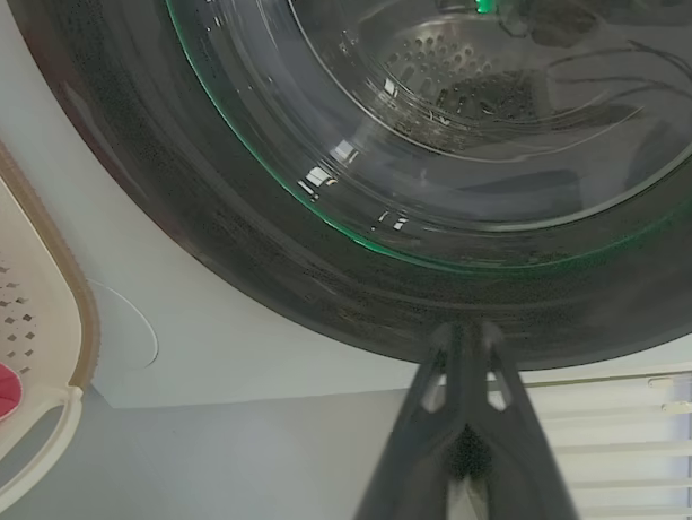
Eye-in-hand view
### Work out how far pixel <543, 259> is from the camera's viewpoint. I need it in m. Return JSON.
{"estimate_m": 0.32}

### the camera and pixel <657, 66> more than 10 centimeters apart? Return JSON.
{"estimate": true}

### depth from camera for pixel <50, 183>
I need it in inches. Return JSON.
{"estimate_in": 16}

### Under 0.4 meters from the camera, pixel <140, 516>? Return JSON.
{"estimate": false}

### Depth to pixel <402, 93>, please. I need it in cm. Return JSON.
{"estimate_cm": 35}

